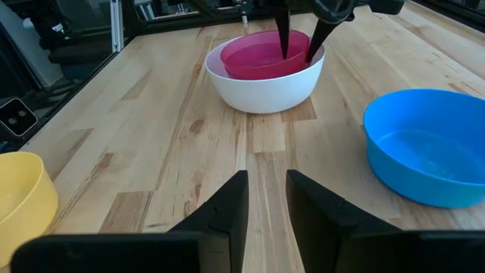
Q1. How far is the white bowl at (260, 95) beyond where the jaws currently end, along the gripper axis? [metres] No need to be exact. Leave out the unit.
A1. 0.20

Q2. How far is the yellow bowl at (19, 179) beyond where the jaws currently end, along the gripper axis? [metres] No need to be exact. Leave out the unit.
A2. 0.13

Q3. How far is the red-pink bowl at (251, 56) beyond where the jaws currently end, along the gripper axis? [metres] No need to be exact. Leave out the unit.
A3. 0.32

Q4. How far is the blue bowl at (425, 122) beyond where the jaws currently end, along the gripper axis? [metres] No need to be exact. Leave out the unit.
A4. 0.15

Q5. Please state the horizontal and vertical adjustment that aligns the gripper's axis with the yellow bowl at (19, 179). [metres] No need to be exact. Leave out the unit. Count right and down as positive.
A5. -0.25, 0.08

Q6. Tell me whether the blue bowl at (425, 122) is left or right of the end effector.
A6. right

